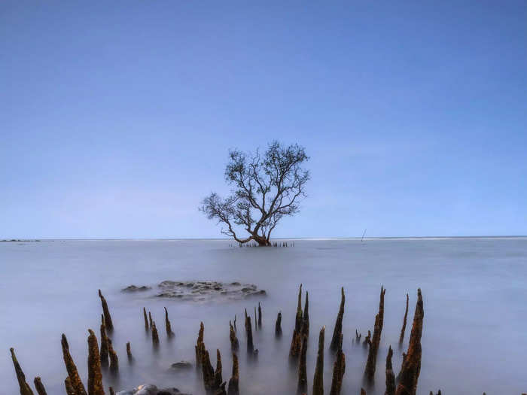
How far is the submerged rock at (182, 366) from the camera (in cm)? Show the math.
Edge pixels: (170, 366), (192, 364)
Real size ≈ 26.7 cm
Apparent size = √((192 − 170)² + (366 − 364)²) = 22 px
Focal length ≈ 300 px
Distance from the camera = focal length × real size ÷ apparent size = 300 × 26.7 ÷ 22 = 364.1 cm
